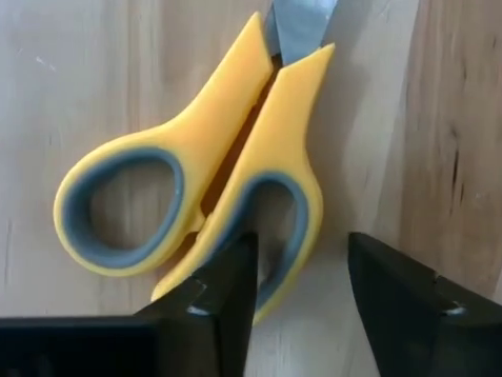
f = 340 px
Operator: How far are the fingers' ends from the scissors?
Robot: 2 inches away.
